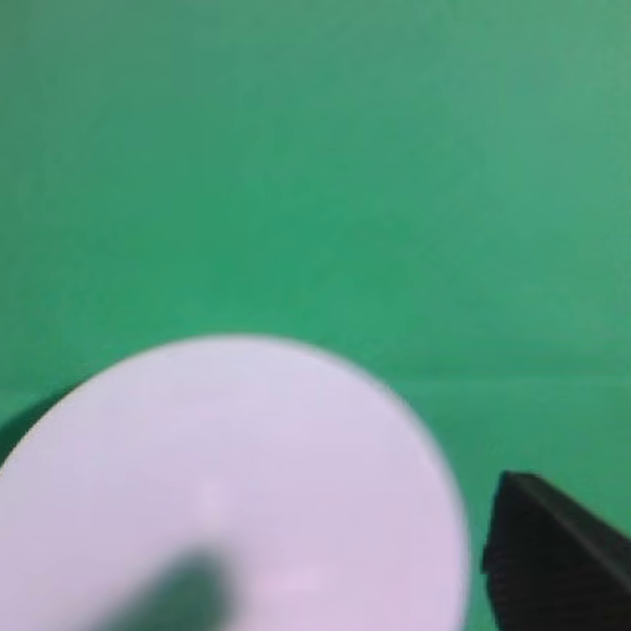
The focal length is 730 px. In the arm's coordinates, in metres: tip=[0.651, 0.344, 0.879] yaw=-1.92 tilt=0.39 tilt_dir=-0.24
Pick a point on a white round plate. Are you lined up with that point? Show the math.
White round plate: pixel (250, 434)
Going straight down, the gripper lands at: (240, 465)
Offset right in the picture: about 0.002 m
Offset up in the picture: about 0.008 m
Picture right, in the arm's axes = (cos(yaw), sin(yaw)) = (cos(-1.92), sin(-1.92)) = (-0.342, -0.940)
Picture up, in the arm's axes = (-sin(yaw), cos(yaw)) = (0.940, -0.342)
Move = offset right * picture right + offset up * picture up = 0.002 * (-0.342, -0.940) + 0.008 * (0.940, -0.342) = (0.007, -0.005) m
Target = tip + move = (0.651, 0.344) + (0.007, -0.005) = (0.658, 0.339) m
Length of the move = sqrt(0.007^2 + (-0.005)^2) = 0.009 m
Lined up (within 0.02 m)? 0.009 < 0.02, so yes
